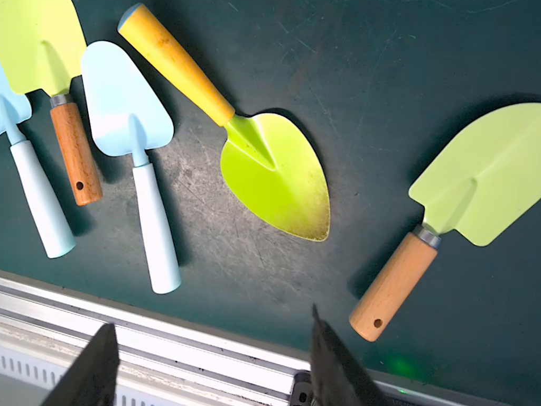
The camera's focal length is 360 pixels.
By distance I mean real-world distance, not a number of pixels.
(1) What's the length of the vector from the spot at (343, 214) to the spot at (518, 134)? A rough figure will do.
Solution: The distance from the spot at (343, 214) to the spot at (518, 134) is 12 cm.
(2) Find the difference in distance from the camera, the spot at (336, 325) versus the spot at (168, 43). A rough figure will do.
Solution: How much farther the spot at (336, 325) is than the spot at (168, 43) from the camera: 12 cm.
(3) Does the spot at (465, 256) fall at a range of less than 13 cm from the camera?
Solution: Nope.
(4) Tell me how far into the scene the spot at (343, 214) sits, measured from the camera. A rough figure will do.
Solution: The spot at (343, 214) sits 30 cm from the camera.
